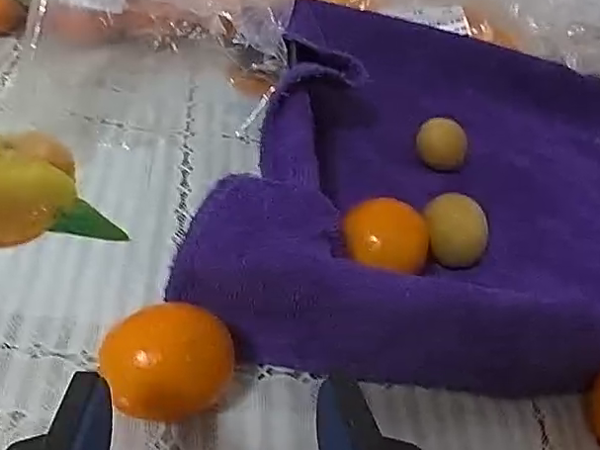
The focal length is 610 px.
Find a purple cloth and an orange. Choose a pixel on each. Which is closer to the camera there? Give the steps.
Purple cloth: at (577, 166), depth ≈ 29.6 cm
Orange: at (165, 362), depth ≈ 15.0 cm
Comparison: 15.0 < 29.6
Closer to the camera: orange
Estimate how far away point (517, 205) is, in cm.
25.6
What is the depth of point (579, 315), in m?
0.17
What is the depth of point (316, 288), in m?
0.16
